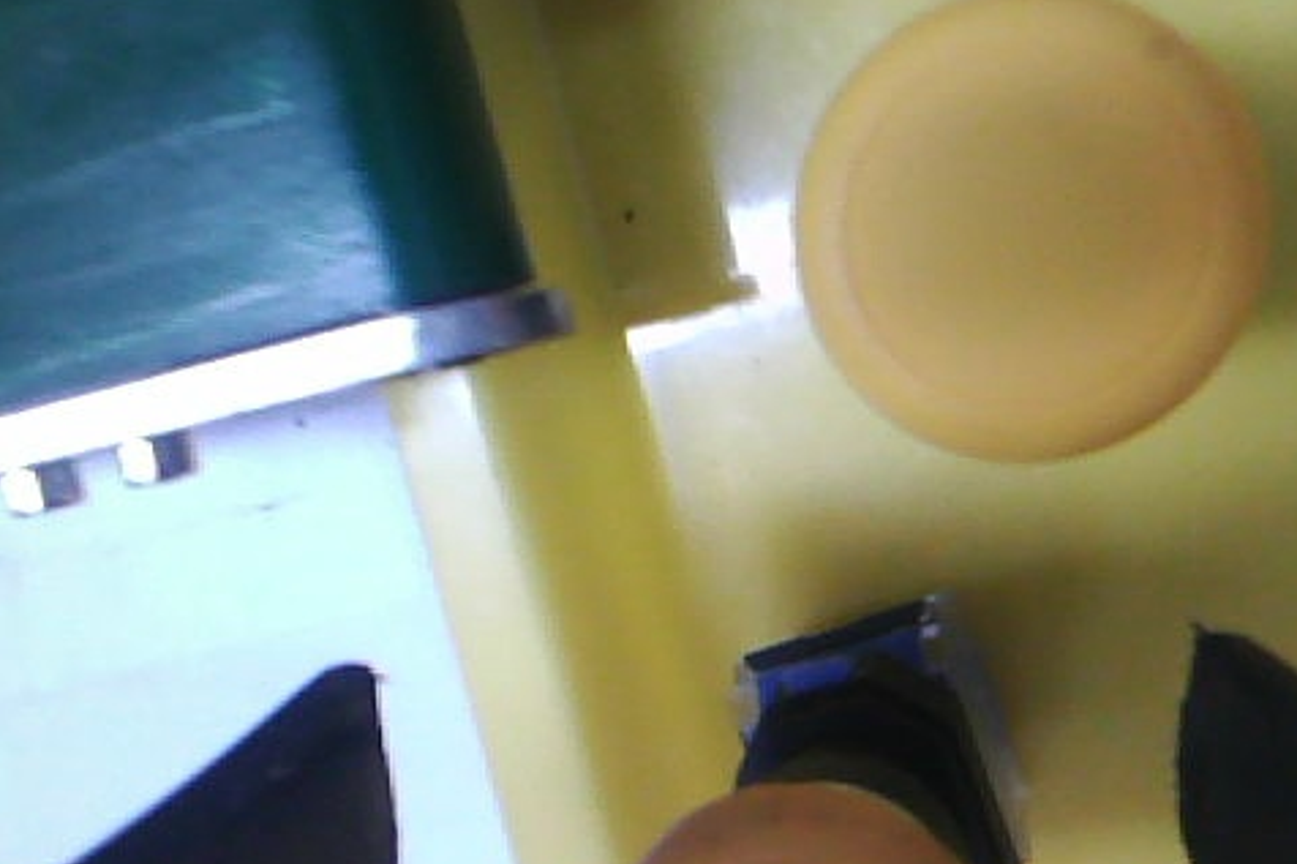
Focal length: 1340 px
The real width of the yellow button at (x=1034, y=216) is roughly 38 mm.
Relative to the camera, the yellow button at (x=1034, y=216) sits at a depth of 111 mm.
